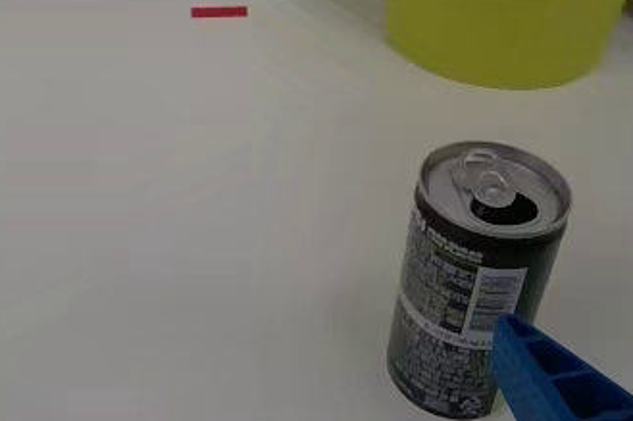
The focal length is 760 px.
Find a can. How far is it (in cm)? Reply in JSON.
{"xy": [480, 233], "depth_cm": 24.8}
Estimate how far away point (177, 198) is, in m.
0.421
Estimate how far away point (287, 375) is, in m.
0.318
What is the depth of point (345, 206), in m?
0.414
